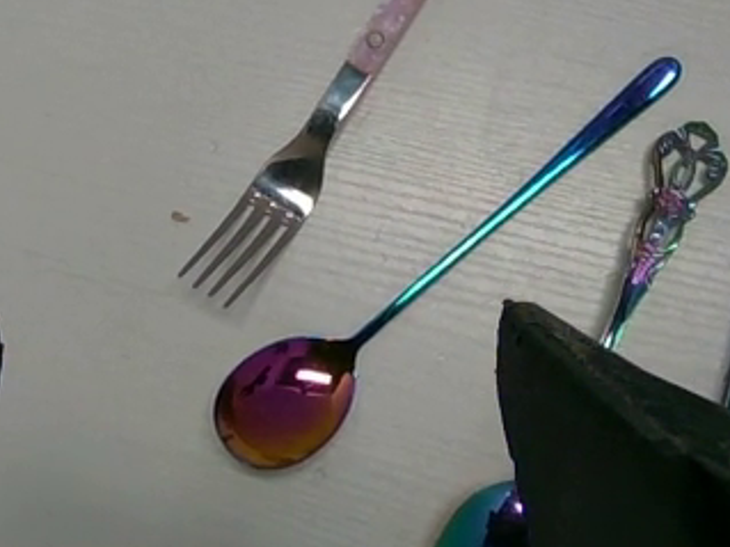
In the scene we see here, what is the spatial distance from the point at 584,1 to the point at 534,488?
0.249 m

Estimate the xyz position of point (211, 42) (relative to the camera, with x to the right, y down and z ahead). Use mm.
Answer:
(-59, -89, 338)

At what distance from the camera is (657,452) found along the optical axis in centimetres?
9.0

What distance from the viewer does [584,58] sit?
0.333 meters

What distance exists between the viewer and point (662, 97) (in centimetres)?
33.0

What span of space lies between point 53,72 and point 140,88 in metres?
0.036

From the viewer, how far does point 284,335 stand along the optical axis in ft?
1.065

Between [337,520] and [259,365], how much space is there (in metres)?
0.062

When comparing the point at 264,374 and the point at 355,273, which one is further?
the point at 355,273

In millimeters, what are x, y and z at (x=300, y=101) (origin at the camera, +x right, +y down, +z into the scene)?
(-24, -64, 334)

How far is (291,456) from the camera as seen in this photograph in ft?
0.980

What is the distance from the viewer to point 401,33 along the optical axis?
333 mm

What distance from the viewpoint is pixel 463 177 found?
12.96 inches

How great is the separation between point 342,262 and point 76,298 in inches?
3.93

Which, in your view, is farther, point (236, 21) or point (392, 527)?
point (236, 21)

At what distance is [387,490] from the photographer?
31.8 cm

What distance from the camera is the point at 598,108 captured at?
33.1cm

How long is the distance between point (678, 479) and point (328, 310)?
0.243 m

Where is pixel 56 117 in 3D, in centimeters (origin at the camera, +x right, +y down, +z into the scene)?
(-12.0, -6.0, 33.6)

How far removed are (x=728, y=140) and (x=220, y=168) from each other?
0.182 metres

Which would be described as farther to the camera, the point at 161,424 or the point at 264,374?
the point at 161,424
